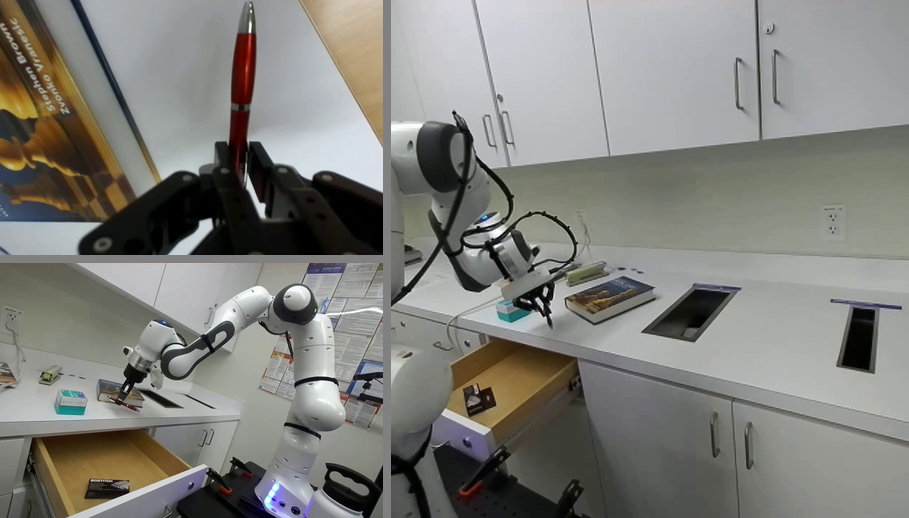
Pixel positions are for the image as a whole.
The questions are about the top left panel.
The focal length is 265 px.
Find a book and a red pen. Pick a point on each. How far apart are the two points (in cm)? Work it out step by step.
Book: at (39, 125), depth ≈ 20.1 cm
Red pen: at (244, 69), depth ≈ 14.0 cm
Gap in the image plane ≈ 14.6 cm
Depth gap = 20.1 − 14.0 = 6.1 cm
Distance = √(gap in the image plane² + depth gap²) = √(14.6² + 6.1²) = 15.8 cm
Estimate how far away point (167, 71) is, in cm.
19.2
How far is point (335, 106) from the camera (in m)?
0.17
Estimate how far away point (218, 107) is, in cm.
19.5
